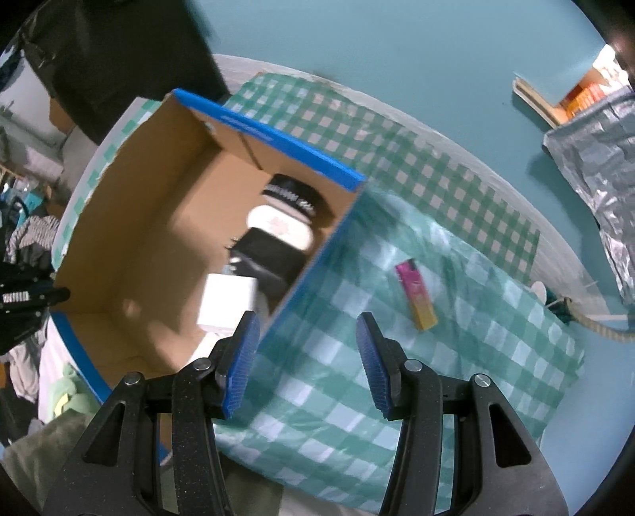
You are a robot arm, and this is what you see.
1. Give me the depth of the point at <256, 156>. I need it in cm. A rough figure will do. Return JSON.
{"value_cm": 24}
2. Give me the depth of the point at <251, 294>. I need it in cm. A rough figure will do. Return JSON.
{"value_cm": 21}
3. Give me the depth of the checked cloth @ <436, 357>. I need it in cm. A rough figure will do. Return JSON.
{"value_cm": 23}
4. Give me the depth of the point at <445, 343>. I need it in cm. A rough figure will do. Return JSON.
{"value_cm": 23}
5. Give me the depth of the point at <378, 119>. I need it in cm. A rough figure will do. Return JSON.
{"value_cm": 62}
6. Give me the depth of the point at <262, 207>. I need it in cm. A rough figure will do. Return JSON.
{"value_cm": 24}
